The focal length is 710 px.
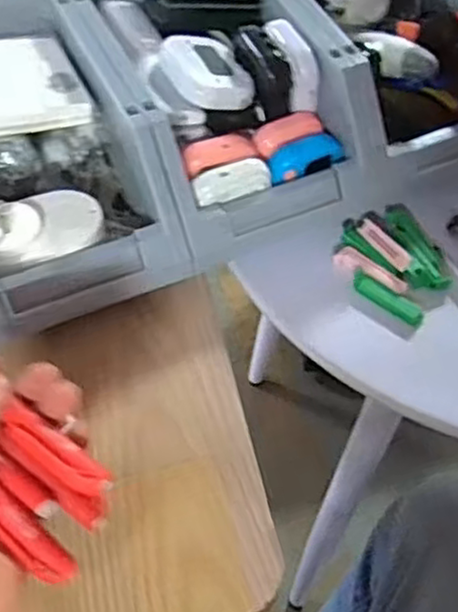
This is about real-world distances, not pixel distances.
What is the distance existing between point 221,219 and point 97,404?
0.15m

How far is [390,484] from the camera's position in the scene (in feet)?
3.98

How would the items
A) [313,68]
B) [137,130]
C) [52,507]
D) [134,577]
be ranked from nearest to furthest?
[52,507] < [134,577] < [137,130] < [313,68]

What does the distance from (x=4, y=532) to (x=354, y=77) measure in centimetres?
37.9

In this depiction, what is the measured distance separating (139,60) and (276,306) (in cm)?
20.8

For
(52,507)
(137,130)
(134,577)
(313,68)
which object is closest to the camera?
(52,507)

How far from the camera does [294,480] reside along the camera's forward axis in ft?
4.19

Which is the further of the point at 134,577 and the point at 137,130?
the point at 137,130

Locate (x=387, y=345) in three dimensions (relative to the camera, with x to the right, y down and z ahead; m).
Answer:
(0.116, 0.029, 0.509)

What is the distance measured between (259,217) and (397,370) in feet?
0.48

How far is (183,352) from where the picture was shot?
0.50 meters

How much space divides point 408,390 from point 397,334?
46mm

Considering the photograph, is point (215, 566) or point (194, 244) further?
point (194, 244)

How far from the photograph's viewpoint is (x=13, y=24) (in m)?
0.56

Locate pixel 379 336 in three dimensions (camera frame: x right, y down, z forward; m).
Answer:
(0.111, 0.023, 0.513)

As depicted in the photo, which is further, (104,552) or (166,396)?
(166,396)

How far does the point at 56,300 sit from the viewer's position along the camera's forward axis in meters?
0.47

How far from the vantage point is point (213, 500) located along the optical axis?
43.5cm

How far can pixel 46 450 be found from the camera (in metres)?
0.32

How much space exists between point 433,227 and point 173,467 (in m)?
0.29

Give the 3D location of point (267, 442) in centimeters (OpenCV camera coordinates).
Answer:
(7.2, 25.3, 129.4)

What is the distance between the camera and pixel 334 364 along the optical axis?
1.650 ft

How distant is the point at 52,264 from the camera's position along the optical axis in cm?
47.0
